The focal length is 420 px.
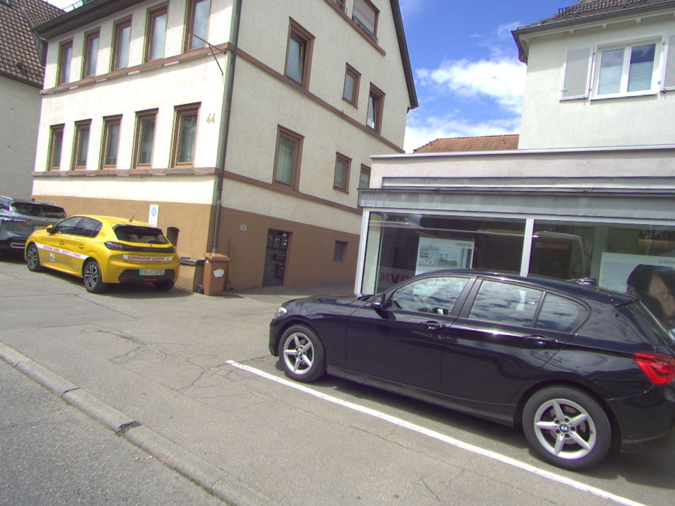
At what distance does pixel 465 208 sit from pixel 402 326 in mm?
2602

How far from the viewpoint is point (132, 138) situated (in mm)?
12580

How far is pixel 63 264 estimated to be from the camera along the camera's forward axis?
9.27 m

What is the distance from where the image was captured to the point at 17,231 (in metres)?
11.0

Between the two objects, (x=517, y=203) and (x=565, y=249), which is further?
(x=565, y=249)

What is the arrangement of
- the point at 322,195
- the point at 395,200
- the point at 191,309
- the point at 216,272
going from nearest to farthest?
the point at 395,200, the point at 191,309, the point at 216,272, the point at 322,195

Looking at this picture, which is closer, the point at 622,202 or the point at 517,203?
the point at 622,202

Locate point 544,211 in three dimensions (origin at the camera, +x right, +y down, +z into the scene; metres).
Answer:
(2.66, -0.52, 5.30)

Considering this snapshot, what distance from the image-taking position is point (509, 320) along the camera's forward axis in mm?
4409

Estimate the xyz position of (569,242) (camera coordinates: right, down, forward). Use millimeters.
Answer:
(6051, -268, 10726)

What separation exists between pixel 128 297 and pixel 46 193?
970 cm

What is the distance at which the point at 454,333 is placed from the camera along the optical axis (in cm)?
369

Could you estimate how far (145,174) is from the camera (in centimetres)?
1203

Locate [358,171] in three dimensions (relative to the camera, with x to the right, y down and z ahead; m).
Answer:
(0.76, -2.79, 15.12)

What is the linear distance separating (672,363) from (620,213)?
2.33 m

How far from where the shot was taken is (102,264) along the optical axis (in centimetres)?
838

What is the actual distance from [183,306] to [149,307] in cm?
64

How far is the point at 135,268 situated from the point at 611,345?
8211 millimetres

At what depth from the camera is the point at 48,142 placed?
15782 mm

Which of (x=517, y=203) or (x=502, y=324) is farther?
(x=517, y=203)

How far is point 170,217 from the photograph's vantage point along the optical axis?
11218 mm

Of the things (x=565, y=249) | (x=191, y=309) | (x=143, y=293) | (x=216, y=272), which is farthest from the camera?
(x=565, y=249)

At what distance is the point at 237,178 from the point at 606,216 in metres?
8.23
